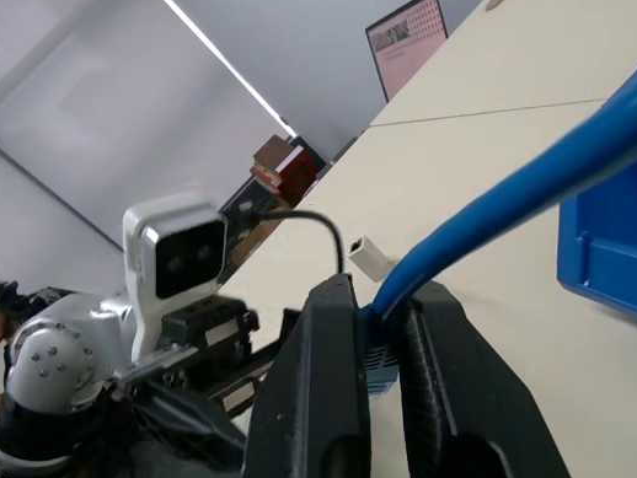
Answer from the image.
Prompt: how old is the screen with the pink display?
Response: Can't tell from the photo.

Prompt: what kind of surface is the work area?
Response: It's a pale cream tabletop with a visible seam.

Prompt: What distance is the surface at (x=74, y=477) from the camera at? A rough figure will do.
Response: Around 0.33 m.

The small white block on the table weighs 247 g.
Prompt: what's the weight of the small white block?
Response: The small white block weighs 247 g.

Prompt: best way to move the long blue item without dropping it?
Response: Keep a firm grip on it and move slowly so it doesn't twist or slip.

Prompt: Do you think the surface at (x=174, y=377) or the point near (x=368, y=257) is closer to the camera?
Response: The surface at (x=174, y=377) is the nearer one.

